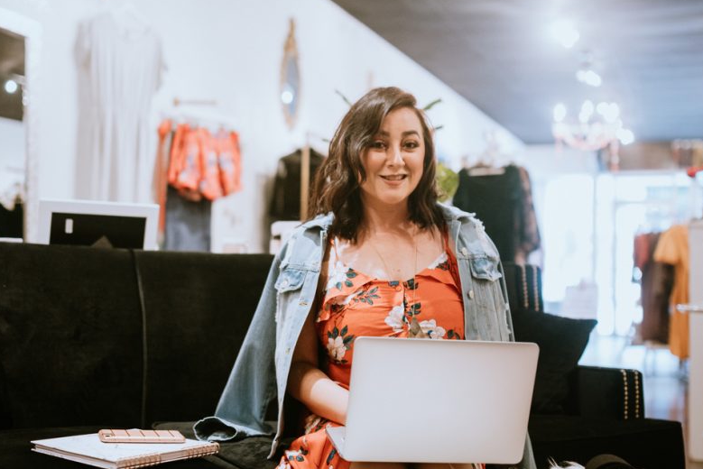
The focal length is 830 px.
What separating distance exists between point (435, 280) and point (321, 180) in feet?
1.32

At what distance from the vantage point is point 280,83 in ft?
18.6

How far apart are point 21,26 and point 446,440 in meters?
3.05

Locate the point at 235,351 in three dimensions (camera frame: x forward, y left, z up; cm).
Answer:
(279, 39, -39)

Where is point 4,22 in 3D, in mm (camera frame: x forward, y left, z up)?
(3605, 1474, 904)

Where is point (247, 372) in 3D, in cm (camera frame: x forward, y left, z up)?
(206, 26, -35)

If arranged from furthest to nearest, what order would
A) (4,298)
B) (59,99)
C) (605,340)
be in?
(605,340)
(59,99)
(4,298)

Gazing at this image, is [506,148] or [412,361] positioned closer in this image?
[412,361]

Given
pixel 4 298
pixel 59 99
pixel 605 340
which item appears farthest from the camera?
pixel 605 340

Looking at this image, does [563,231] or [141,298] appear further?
[563,231]

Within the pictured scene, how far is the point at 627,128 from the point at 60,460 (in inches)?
418

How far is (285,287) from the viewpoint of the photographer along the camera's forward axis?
192cm

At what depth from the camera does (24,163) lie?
12.2 ft

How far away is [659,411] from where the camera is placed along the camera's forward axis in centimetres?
563

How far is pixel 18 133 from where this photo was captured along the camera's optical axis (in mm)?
3677

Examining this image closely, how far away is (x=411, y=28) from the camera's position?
7.05m

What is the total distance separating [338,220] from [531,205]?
4543mm

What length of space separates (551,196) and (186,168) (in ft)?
31.7

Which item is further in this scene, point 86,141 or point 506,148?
point 506,148

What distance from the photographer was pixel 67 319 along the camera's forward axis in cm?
258

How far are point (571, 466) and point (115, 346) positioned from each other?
1469mm

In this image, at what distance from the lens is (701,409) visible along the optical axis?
4.39m

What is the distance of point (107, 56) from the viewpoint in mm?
4085
